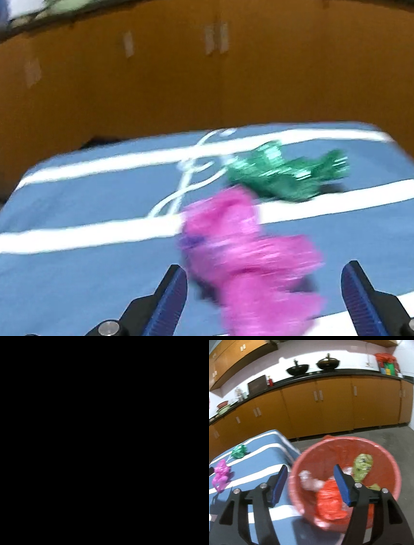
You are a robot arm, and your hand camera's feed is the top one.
How much distance separates the camera from the crumpled pink wrapper at <251, 279>, in centimeters? No need to be exact. 16
How much distance separates the camera from the green wrapper at <290, 176>, in centimeters? No need to be exact. 27
How much distance separates the camera from point <46, 292>, in centimeters? No need to be exact. 22
